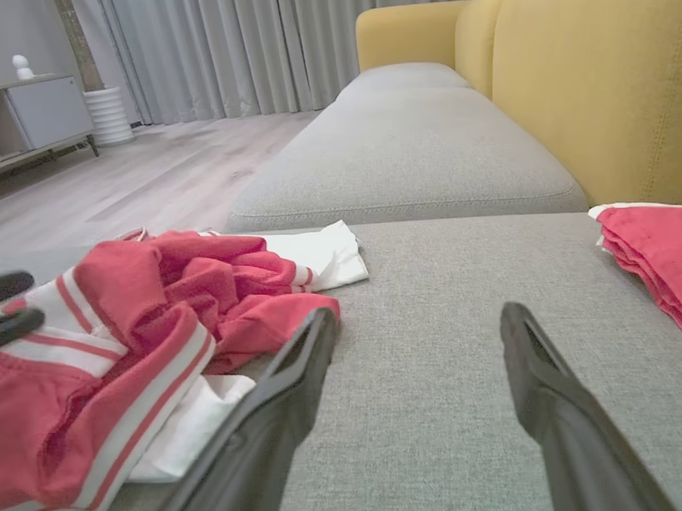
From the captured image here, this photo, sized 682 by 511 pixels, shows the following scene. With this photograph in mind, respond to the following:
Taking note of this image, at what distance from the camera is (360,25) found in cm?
262.4

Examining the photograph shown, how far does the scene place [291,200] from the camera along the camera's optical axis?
0.631m

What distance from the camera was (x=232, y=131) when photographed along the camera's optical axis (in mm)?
3181

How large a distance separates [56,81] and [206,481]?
319.8 centimetres

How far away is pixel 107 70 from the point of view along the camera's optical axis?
3.576 m

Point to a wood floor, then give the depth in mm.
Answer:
[153, 179], 2227 mm

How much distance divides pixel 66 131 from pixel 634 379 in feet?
10.353

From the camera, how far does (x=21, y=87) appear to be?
2.440 metres

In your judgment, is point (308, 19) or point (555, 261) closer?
point (555, 261)

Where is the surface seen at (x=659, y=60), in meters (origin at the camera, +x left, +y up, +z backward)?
(-0.369, 0.231, -0.436)

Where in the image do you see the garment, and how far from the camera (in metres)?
[127,352], 0.202 metres

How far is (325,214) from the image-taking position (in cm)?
60.8

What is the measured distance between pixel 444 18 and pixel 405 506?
278.2 cm

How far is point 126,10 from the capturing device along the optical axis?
353.3cm

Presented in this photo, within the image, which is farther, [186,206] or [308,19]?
[308,19]

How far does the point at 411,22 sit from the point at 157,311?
8.993 feet

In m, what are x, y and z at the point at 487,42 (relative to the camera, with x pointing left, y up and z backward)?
(-0.521, 0.764, -1.452)

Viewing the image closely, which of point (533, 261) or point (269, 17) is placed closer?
point (533, 261)

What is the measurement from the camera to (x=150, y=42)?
361.7 centimetres
